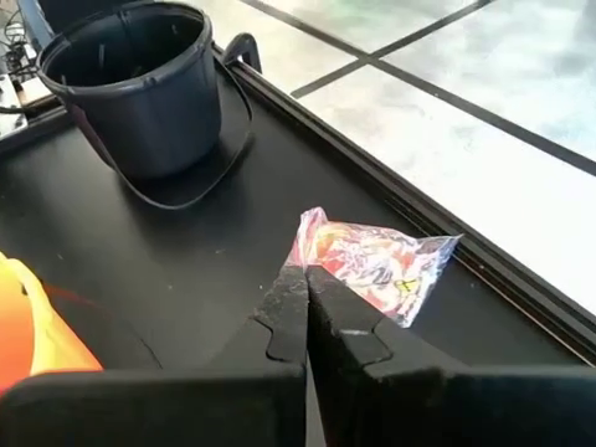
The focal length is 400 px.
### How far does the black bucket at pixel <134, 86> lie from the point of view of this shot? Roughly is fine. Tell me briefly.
The z-distance from the camera to the black bucket at pixel <134, 86> is 13 in.

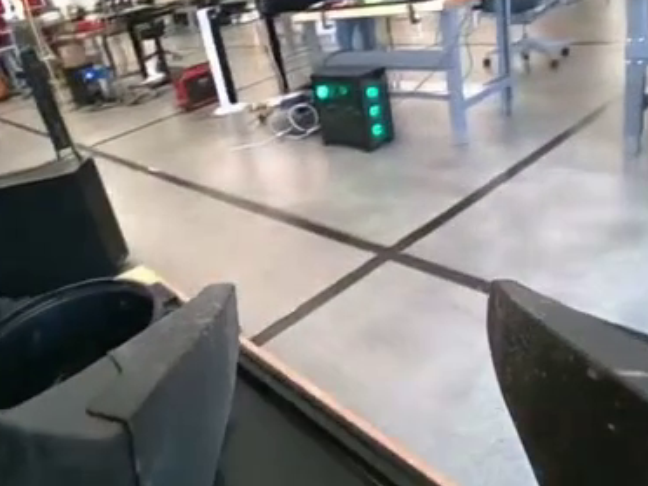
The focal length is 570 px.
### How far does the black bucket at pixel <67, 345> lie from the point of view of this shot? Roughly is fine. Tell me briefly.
The z-distance from the camera to the black bucket at pixel <67, 345> is 22 in.

